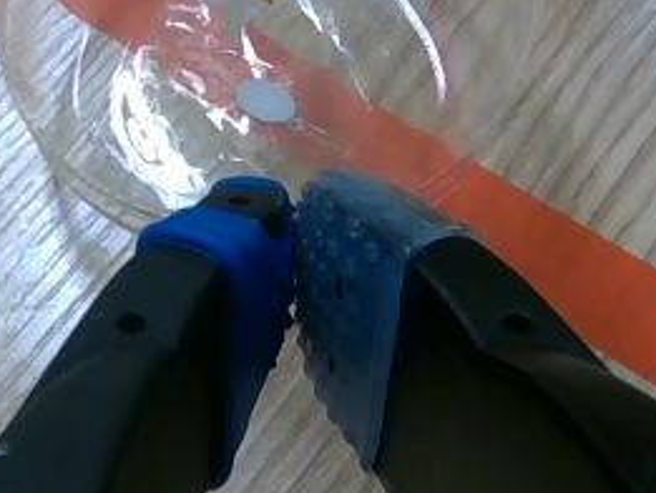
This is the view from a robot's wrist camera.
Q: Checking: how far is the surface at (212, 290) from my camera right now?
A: 101 mm
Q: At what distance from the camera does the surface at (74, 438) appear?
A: 75 mm
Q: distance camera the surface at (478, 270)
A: 101 mm
